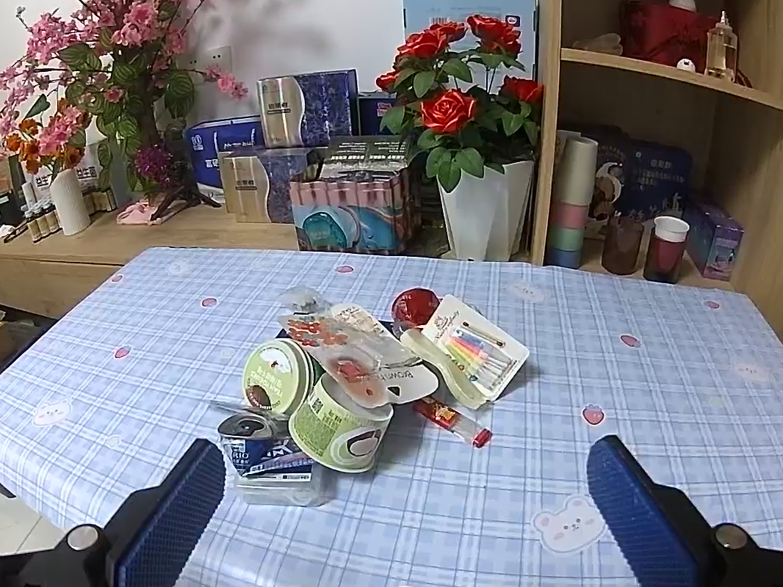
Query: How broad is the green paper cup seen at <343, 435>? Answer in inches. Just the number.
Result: 3.0
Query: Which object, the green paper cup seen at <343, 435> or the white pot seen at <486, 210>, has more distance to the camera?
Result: white pot
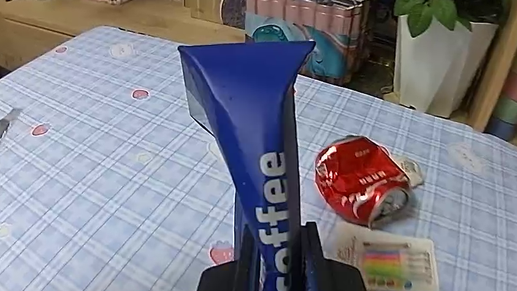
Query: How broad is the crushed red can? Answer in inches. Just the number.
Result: 3.9
